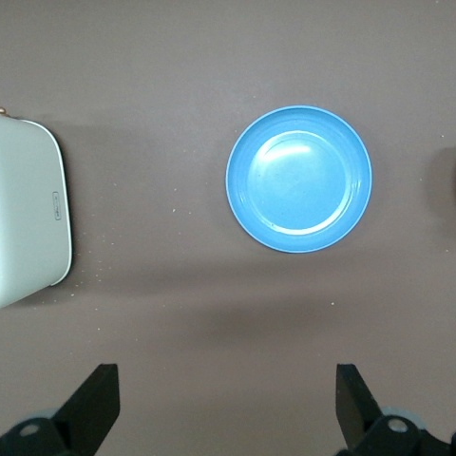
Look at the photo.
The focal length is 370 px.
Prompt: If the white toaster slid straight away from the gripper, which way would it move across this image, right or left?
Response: left

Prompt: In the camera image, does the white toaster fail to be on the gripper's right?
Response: yes

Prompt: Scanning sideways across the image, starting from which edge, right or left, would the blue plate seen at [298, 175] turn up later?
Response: left

